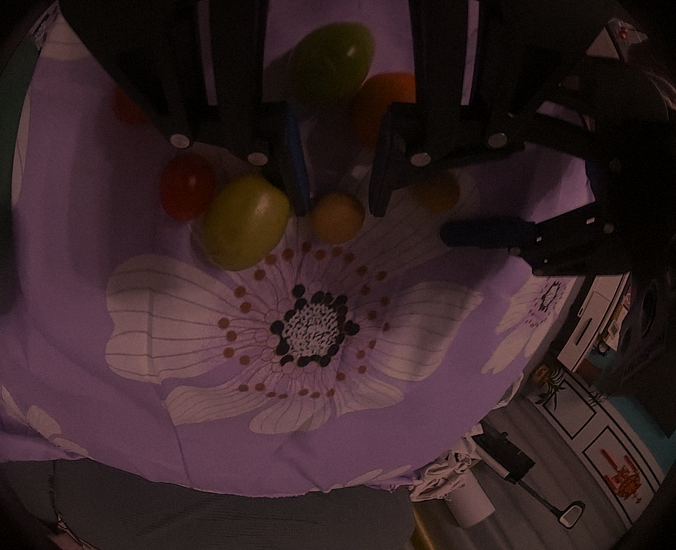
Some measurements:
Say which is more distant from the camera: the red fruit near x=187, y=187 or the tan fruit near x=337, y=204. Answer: tan fruit
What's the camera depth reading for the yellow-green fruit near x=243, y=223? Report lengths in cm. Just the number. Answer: 9.2
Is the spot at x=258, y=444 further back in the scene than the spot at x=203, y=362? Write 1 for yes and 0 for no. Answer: 1
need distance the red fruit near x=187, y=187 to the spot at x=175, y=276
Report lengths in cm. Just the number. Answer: 4.8
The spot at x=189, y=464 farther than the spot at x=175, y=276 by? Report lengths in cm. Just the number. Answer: 8.8
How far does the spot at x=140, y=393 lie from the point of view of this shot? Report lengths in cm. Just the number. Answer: 12.1
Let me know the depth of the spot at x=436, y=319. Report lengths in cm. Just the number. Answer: 16.3
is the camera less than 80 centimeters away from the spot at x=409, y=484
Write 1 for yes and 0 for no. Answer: 1
